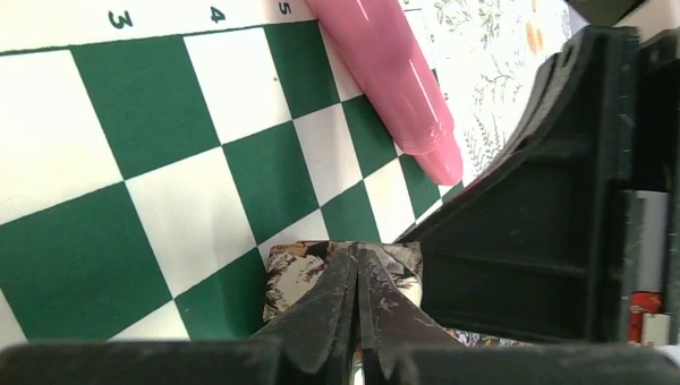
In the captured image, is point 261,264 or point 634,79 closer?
point 634,79

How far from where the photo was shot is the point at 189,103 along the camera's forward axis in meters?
0.157

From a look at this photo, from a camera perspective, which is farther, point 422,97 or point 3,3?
point 422,97

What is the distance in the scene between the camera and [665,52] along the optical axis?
0.132 metres

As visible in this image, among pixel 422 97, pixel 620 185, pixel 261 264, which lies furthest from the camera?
pixel 422 97

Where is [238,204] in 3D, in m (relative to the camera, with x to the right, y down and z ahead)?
(-0.034, 0.004, 0.169)

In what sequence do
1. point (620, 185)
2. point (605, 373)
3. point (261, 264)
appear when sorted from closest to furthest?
point (605, 373) < point (620, 185) < point (261, 264)

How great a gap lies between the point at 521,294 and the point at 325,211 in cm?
8.6

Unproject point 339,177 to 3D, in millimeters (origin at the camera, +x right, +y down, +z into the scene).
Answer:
(0, -7, 216)

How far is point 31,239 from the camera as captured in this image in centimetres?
11.7

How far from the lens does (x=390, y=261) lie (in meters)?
0.157

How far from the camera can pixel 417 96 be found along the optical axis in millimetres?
225

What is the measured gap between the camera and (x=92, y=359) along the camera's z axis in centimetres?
3.4

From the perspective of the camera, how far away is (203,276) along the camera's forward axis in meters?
0.154

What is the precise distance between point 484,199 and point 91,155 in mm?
118

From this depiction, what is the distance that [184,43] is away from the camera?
0.518ft

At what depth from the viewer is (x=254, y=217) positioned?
174 mm

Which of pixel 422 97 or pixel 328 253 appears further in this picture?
pixel 422 97

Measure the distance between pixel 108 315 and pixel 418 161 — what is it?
0.568ft

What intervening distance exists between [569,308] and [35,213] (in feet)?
0.502

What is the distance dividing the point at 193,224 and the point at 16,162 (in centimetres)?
5.0

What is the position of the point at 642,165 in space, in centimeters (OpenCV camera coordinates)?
(9.3, -0.8, 14.5)

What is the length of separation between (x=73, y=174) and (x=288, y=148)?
8.1 cm
